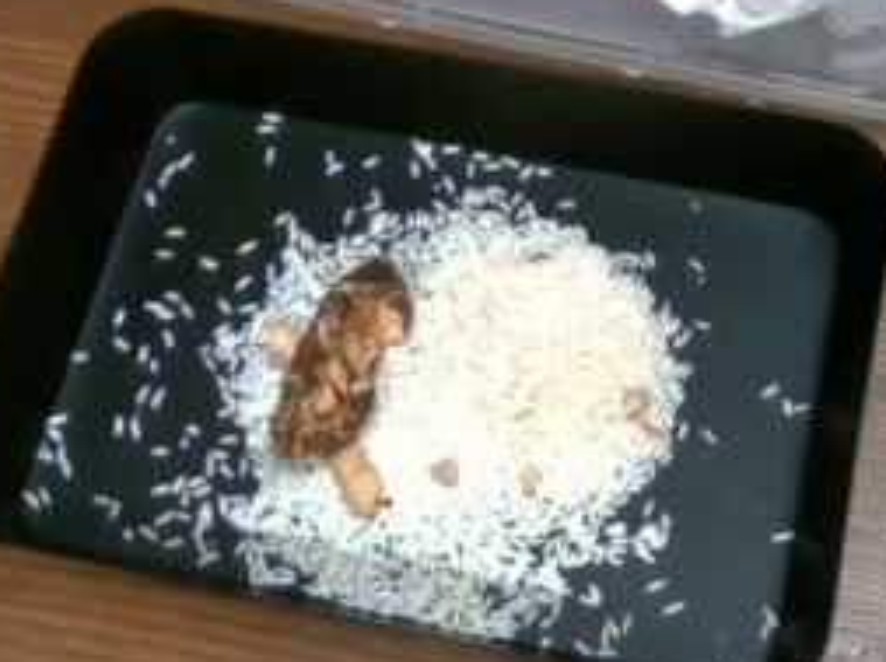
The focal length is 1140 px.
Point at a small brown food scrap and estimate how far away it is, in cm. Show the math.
Position in the image: (365, 316)
Edge pixels: (299, 457), (387, 262)
Apparent size = √((387 - 299)² + (457 - 262)²) = 214 px
True size ≈ 7.0 cm
Distance from the camera = focal length × true size / apparent size = 1140 × 7.0 / 214 = 37.3 cm
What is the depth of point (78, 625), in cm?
35.9
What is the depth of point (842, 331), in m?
0.37
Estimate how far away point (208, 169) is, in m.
0.40
